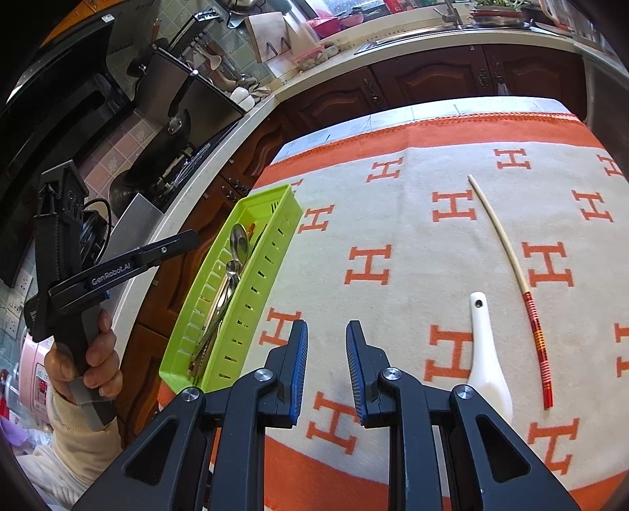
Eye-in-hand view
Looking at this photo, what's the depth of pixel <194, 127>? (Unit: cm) 74 centimeters
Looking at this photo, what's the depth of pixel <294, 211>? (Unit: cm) 33 centimeters
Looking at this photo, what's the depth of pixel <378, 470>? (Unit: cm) 13 centimeters
